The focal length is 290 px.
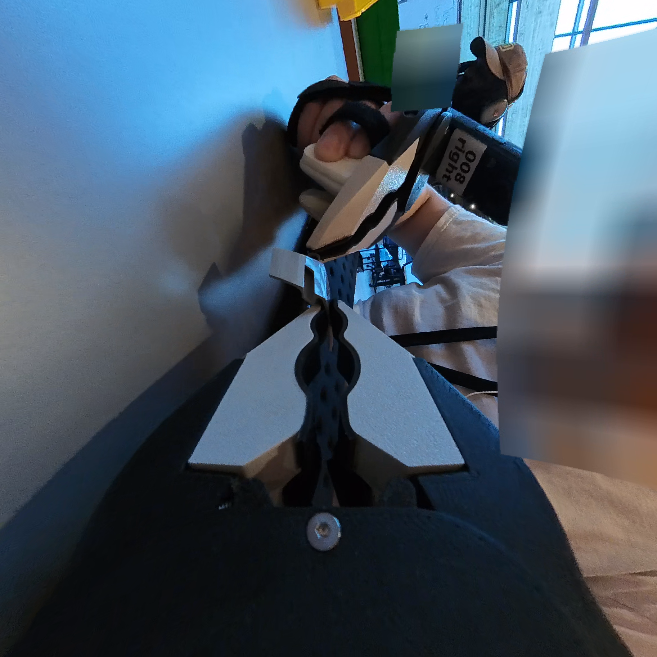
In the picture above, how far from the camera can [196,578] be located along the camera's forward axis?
0.148 ft

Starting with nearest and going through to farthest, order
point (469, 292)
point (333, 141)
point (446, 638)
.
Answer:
point (446, 638)
point (333, 141)
point (469, 292)

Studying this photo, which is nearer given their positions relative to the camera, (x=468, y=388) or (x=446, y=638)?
(x=446, y=638)

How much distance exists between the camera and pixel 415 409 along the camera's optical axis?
77mm

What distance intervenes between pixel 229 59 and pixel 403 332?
0.922 feet

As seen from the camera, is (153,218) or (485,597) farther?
(153,218)

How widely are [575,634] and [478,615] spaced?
1.3 cm

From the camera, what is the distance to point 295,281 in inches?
4.81

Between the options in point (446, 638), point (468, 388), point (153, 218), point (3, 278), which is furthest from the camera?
point (468, 388)

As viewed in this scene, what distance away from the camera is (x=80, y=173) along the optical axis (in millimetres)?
81

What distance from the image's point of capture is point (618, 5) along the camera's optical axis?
4.13 meters

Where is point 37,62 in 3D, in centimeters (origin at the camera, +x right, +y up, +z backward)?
(-7.2, 6.6, -7.3)

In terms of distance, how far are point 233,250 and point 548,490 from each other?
30.3cm

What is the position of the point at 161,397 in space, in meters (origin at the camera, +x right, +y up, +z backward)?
(-0.056, -0.023, -0.098)

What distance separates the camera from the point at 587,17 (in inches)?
171.08

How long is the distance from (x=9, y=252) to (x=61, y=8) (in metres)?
0.07

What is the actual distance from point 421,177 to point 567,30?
751.9 centimetres

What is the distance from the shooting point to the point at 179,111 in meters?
0.12

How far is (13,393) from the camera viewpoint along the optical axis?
6.3 centimetres

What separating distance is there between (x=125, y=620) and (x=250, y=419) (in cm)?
3.9

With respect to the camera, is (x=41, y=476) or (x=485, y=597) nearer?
(x=485, y=597)

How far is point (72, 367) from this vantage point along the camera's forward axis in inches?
2.92

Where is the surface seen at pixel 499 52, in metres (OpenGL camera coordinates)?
(0.691, 1.110, -1.155)
